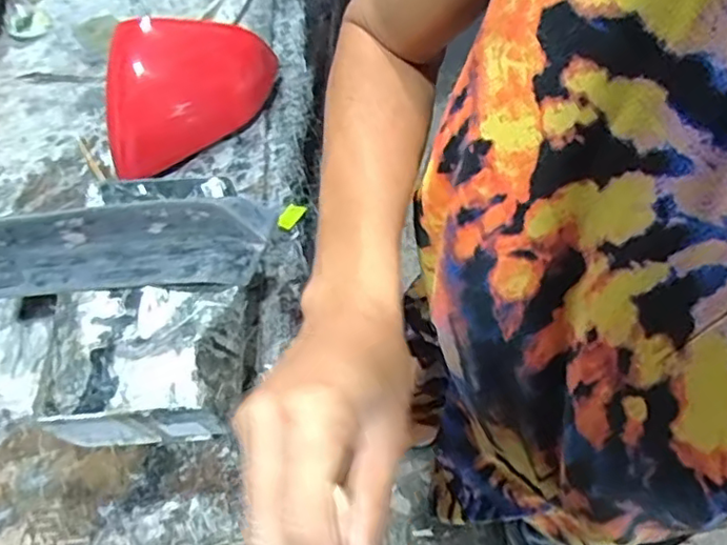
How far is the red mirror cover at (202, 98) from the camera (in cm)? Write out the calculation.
Endpoints: (106, 81), (277, 81)
Physical size ~ 20.6 cm
Apparent size = 277 - 106 = 171 px
Focal length ~ 650 px
Depth = focal length * physical size / apparent size = 650 * 20.6 / 171 = 78.3 cm
